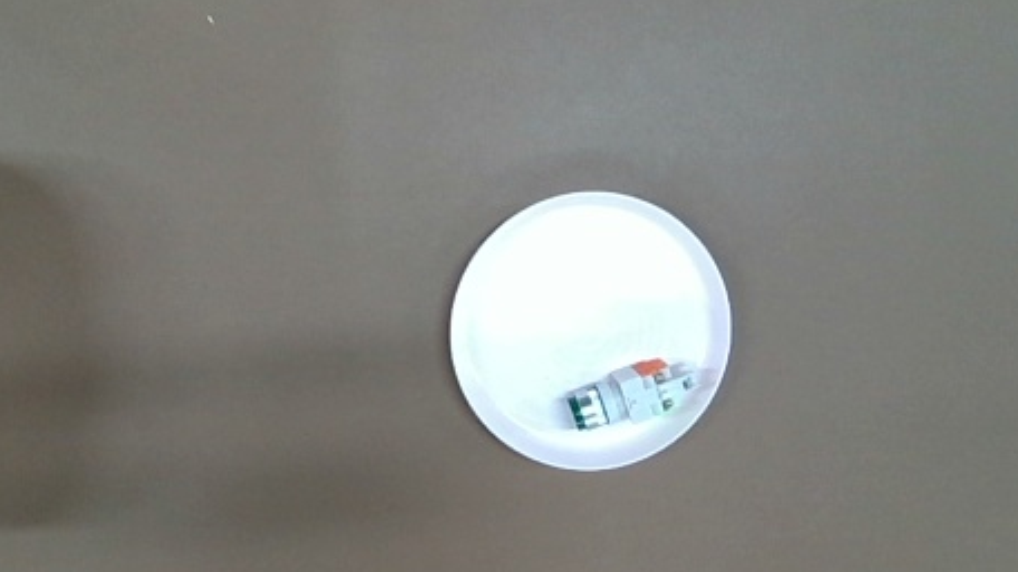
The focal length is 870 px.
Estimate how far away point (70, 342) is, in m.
0.591
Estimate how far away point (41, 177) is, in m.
0.574
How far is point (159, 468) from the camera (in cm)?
60.3
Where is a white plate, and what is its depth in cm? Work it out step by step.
Position in the image: (592, 282)
Opposite edges: (590, 193), (590, 470)
Size in the image = 470 - 193 = 277 px
Real size: about 18.4 cm
Distance = focal length * real size / size in the image = 870 * 18.4 / 277 = 57.8 cm
